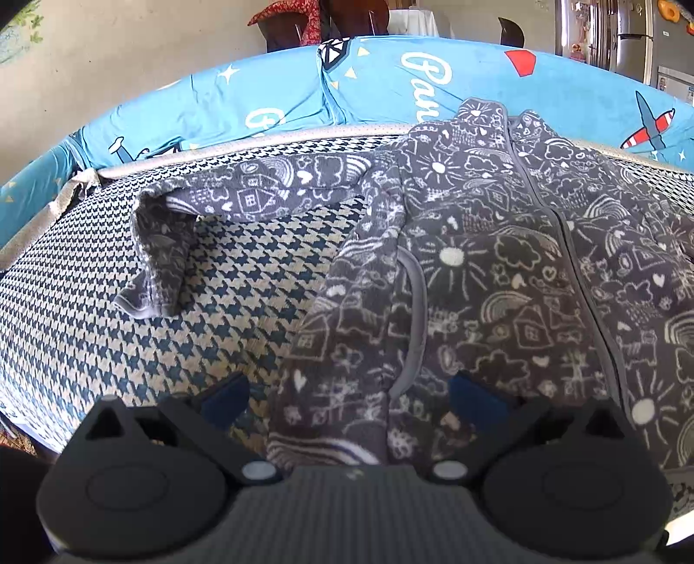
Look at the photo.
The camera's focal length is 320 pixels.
does point (x=600, y=378) sit further than 80 mm away from the lens
Reply YES or NO. YES
How much distance lies between point (x=620, y=197) and point (x=264, y=212), point to point? 429 mm
Range to point (x=620, y=197)? 285 mm
How far back from the lens is point (x=264, y=212)? 321 mm
Figure out whether point (x=171, y=109) or point (x=545, y=127) is nearer the camera. point (x=545, y=127)
Distance between point (x=545, y=127) and point (x=629, y=314) please 349 mm
